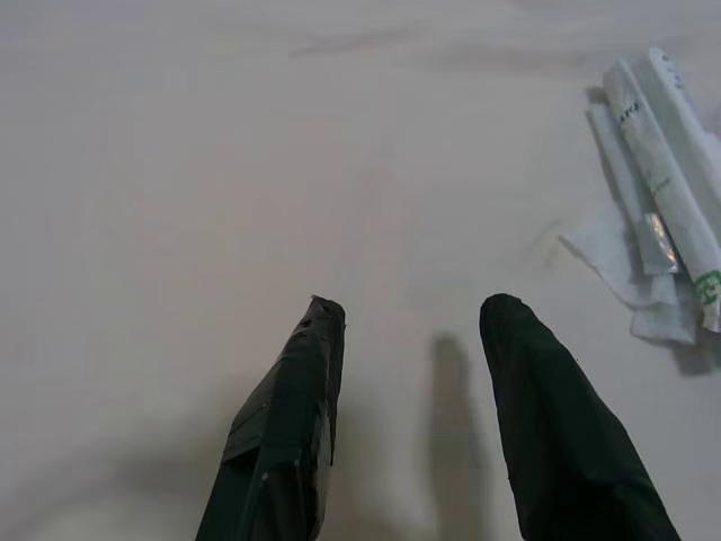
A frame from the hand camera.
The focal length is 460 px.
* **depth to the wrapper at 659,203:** 17 cm
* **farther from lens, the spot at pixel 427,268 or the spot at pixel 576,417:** The spot at pixel 427,268
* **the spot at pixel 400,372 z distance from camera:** 15 cm
